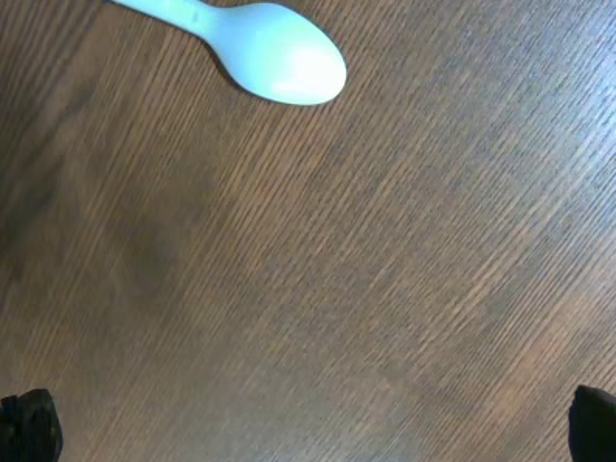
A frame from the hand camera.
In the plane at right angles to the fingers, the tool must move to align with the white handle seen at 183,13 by 47 mm to the left and 68 mm up.
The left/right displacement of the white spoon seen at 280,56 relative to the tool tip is 9 mm to the left.
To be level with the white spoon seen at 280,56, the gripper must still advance 129 mm.
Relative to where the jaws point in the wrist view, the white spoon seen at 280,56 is 53 mm up.
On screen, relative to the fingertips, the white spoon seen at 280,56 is higher.
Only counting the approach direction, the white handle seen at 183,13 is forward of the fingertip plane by 141 mm.
